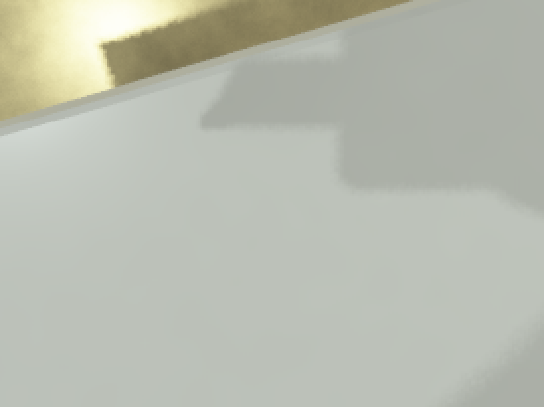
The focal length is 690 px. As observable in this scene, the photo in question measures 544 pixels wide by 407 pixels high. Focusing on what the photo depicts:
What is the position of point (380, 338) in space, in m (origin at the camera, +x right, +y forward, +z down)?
(0.033, 0.211, 0.041)

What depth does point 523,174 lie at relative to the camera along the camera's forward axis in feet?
0.643

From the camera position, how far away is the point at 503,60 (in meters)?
0.186

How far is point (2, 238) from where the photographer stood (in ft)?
0.651

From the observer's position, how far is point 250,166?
7.62 inches

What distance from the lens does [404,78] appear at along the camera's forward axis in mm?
187

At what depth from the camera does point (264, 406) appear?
0.712 feet

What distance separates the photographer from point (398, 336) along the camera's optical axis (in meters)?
0.211

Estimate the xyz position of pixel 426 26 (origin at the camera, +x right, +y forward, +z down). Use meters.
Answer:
(0.041, 0.183, -0.047)

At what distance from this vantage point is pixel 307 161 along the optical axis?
0.193 metres

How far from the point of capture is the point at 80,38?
102.9 cm
